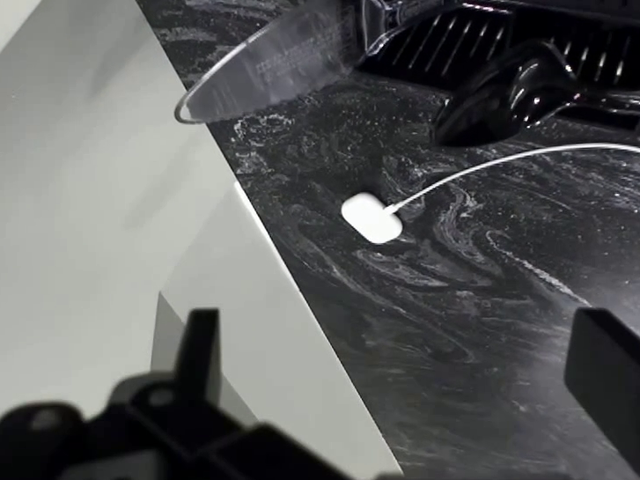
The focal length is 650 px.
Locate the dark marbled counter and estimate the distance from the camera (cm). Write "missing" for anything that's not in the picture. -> column 450, row 365, 85 cm
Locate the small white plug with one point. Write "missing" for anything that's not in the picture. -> column 373, row 218
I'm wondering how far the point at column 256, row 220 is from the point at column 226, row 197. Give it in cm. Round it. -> 6 cm.
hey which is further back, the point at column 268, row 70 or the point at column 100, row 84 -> The point at column 100, row 84.
